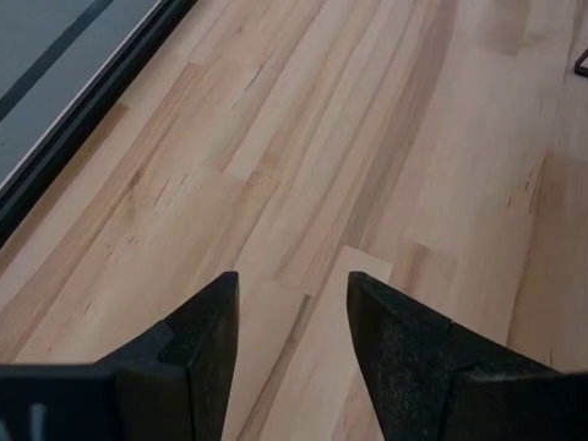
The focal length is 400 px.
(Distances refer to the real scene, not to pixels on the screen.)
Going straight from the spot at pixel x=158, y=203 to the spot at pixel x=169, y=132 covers 74 millimeters.
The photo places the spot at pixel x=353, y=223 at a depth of 333 millimeters.
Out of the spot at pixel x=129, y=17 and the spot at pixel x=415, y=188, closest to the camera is the spot at pixel x=415, y=188.
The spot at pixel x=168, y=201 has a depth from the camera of 333 millimeters.
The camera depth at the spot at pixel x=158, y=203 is 331 millimeters.
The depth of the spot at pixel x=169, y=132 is 362 millimeters.
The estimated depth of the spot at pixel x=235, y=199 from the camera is 337 millimeters.
